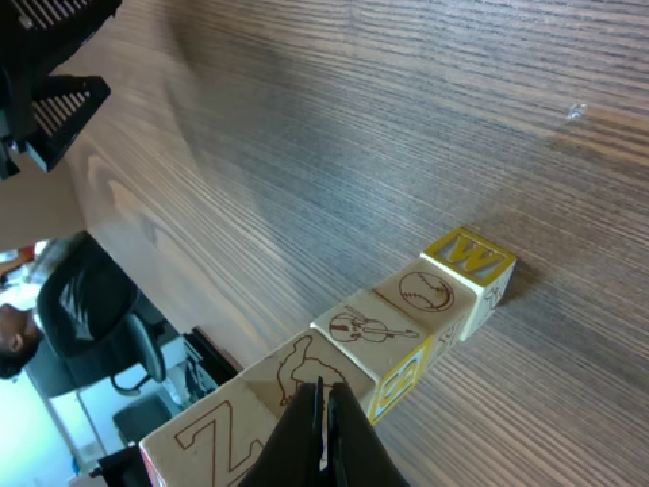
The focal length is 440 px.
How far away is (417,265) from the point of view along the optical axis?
0.17 meters

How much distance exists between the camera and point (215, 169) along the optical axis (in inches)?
13.49

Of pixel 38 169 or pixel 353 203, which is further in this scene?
pixel 38 169

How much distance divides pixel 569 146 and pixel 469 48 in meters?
0.05

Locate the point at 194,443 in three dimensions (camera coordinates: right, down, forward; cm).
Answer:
(-3.2, 5.0, 10.9)

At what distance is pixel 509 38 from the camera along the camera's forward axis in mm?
151

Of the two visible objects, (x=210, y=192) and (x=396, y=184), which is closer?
(x=396, y=184)

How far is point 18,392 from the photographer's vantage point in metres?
2.86

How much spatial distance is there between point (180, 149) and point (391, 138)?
0.23 metres

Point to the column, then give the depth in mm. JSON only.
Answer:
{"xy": [410, 305], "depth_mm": 157}

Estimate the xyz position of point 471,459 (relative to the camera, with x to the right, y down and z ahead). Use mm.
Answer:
(85, 124, 252)

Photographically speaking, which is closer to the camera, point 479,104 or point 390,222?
point 479,104

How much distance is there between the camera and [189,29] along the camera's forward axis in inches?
11.58

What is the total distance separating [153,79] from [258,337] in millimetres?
241

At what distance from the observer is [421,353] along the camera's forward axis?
14.7 centimetres

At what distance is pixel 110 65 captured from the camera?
0.42 metres

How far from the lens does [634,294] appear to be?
0.500ft

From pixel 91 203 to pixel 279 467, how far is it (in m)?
0.73
